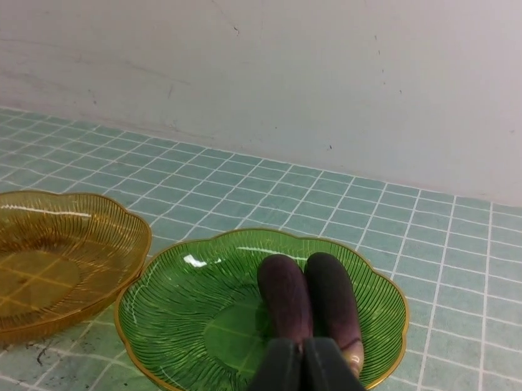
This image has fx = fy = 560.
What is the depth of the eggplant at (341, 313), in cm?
50.3
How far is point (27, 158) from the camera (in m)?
0.833
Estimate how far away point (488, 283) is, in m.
0.621
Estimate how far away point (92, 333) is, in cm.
49.9
